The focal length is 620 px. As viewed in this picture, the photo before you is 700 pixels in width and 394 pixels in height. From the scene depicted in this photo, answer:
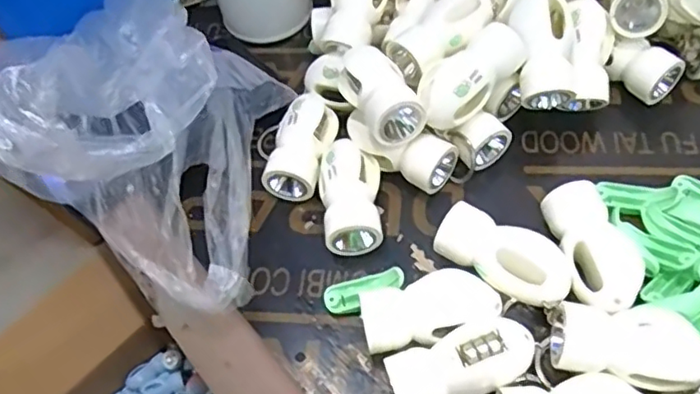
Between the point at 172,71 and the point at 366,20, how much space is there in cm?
16.6

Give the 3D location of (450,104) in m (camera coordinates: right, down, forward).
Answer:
(0.053, -0.048, 0.323)

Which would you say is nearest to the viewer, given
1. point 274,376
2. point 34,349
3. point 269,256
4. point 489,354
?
point 489,354

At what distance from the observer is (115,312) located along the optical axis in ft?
2.960

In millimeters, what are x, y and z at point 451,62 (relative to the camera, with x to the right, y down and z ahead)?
(55, -73, 332)

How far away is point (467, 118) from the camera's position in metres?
0.335

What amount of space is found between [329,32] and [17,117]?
22.1 centimetres

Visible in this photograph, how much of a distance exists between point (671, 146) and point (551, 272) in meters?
0.129

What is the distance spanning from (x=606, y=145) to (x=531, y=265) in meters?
0.113

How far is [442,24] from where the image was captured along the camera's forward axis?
13.57 inches

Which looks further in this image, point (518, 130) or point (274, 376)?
point (518, 130)

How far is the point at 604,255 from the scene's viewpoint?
29.2 cm

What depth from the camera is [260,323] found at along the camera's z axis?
0.317 meters

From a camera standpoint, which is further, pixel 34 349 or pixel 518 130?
pixel 34 349

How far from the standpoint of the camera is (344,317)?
313 mm

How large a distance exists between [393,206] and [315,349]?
3.61 inches

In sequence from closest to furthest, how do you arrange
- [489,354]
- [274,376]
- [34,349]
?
[489,354]
[274,376]
[34,349]

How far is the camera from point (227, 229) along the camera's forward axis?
31.5 cm

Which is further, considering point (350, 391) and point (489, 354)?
point (350, 391)

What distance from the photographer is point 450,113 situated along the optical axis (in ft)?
1.062

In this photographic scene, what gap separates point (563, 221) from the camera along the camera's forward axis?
0.309m

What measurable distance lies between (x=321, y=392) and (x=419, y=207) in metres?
0.115

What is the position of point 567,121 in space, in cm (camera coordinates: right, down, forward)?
(13.1, -4.6, 36.9)
